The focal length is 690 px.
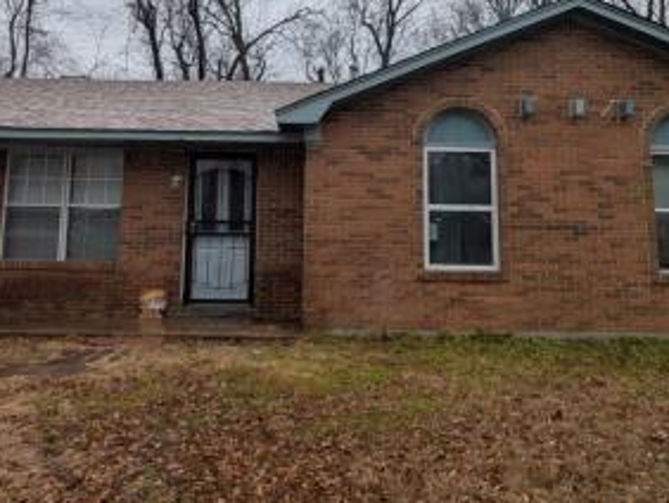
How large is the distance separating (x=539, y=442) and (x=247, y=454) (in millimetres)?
2172

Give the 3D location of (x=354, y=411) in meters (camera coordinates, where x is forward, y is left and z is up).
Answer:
(6.19, -0.17, -1.32)

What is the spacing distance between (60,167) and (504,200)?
22.0 ft

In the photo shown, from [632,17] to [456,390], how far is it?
19.1ft

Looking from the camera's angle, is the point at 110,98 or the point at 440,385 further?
the point at 110,98

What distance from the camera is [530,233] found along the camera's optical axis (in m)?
9.46

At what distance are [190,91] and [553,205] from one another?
747 centimetres

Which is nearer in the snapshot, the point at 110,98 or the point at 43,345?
the point at 43,345

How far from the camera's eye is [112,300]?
10.6 m

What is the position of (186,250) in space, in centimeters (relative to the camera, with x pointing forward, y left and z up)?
(1086, 230, 7)

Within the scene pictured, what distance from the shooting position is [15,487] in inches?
181

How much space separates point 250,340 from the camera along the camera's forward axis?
910cm

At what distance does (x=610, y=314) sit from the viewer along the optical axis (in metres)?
9.49

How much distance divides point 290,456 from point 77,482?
1.41 m

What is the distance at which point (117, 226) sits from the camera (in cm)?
1071

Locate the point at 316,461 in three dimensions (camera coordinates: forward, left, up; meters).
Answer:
(5.05, 0.12, -1.41)

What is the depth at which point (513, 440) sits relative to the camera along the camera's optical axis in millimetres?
5502

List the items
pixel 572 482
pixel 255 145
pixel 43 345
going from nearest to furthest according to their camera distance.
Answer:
pixel 572 482 < pixel 43 345 < pixel 255 145

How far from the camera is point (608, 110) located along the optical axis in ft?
31.0

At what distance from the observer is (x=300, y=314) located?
34.5 feet

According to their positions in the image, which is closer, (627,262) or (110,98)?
(627,262)

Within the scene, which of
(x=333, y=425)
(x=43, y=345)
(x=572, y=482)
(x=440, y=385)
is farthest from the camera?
(x=43, y=345)

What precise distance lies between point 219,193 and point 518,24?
5180 mm
